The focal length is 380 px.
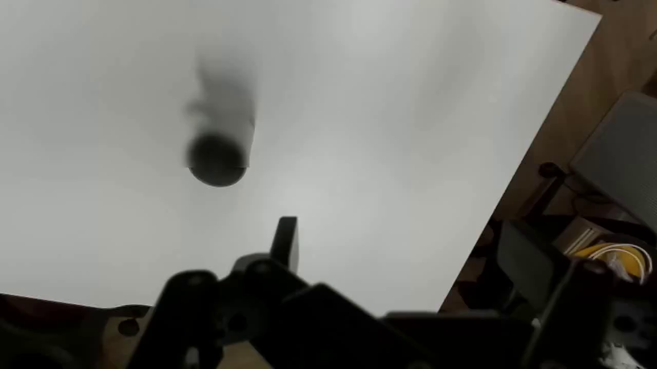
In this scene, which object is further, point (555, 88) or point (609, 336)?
point (555, 88)

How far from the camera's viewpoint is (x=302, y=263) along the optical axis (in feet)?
2.639

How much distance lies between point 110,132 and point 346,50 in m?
0.417

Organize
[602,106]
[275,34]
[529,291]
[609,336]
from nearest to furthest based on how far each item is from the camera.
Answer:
[609,336] → [529,291] → [275,34] → [602,106]

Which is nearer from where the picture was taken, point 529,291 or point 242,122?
point 529,291

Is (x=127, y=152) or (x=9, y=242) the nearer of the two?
(x=127, y=152)

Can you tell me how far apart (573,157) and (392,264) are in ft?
5.038

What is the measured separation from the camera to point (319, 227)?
762mm

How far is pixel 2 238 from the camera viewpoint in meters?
0.731

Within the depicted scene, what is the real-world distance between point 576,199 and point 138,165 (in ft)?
7.143

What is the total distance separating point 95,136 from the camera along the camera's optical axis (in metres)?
0.637

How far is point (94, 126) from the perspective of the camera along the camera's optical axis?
629 millimetres

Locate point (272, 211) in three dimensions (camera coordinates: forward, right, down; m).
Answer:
(0.735, -0.114, 0.049)

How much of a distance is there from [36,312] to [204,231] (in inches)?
32.56

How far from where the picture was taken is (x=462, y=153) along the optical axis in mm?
698

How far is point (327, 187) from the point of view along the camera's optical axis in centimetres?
71.6

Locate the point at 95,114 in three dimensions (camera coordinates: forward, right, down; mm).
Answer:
(618, -385, -119)

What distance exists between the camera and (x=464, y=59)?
61.2cm

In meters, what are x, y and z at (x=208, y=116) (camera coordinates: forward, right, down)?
(0.633, -0.205, -0.117)

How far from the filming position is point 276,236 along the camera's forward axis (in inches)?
5.42

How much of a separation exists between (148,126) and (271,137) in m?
0.205

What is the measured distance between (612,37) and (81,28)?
2037 millimetres

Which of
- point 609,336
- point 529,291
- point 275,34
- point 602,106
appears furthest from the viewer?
point 602,106
